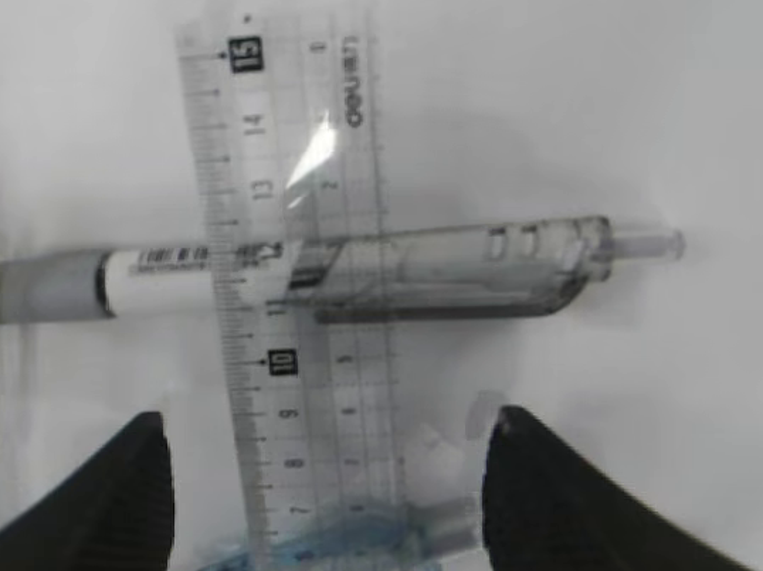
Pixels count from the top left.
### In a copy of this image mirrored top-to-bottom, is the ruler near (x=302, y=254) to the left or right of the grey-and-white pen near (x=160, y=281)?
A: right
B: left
A

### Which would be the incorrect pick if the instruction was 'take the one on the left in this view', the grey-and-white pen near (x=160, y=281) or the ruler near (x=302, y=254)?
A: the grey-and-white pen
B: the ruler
B

